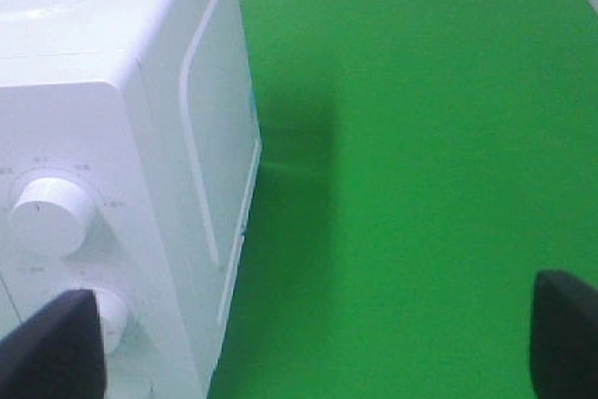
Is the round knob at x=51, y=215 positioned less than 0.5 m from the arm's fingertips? Yes.
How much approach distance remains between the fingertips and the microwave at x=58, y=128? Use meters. 0.206
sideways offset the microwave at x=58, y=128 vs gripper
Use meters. left 0.110
